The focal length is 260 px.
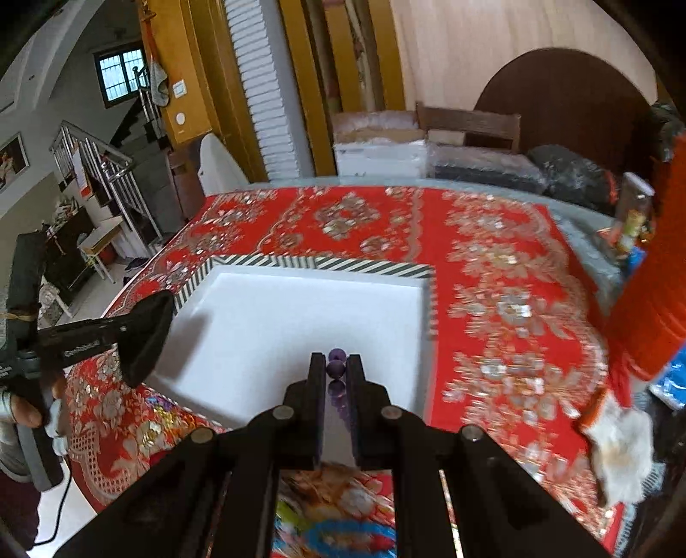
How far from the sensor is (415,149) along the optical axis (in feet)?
1.884

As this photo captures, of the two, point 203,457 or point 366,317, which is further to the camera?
point 366,317

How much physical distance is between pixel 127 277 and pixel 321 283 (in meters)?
2.567

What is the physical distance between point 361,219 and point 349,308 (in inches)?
8.44

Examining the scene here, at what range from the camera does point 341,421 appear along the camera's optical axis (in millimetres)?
219

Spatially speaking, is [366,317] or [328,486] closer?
[328,486]

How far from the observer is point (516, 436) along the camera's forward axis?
0.557ft

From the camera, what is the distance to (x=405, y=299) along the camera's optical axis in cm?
30.7

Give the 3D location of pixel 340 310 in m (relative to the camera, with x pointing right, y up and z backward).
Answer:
(0.011, -0.020, -0.313)

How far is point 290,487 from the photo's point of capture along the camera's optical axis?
17.8 centimetres

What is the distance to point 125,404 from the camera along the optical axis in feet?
0.822

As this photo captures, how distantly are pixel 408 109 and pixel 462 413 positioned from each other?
1050mm

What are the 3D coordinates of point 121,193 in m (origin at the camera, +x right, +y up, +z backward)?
(-1.862, 0.890, -1.649)

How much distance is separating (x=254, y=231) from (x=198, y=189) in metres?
0.937

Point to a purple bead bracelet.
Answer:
[337,365]

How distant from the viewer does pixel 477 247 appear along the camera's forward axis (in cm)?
36.1

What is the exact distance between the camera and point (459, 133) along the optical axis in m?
0.882

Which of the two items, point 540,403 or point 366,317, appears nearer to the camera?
point 540,403
